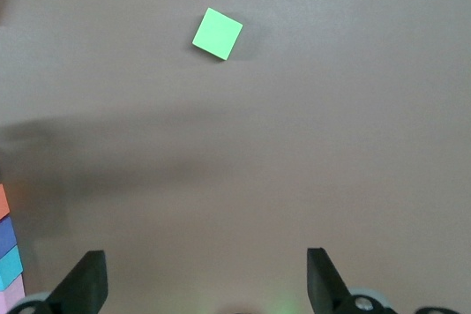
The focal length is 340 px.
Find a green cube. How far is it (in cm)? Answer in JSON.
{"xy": [217, 33], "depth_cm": 53.4}
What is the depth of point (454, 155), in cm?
64.0
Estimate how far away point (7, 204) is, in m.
0.65
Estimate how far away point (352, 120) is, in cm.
62.5
